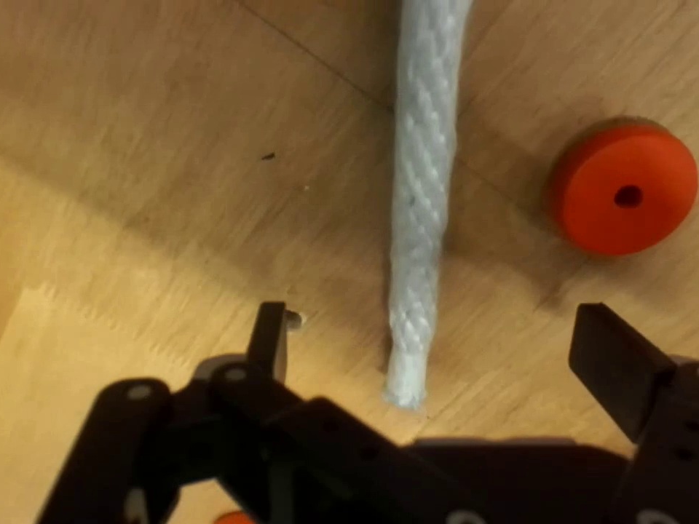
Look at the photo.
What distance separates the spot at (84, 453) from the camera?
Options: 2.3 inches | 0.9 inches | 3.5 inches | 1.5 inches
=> 3.5 inches
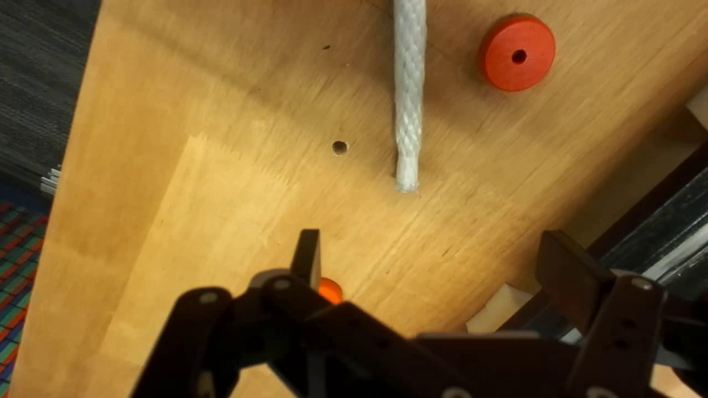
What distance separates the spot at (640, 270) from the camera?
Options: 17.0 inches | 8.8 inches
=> 8.8 inches
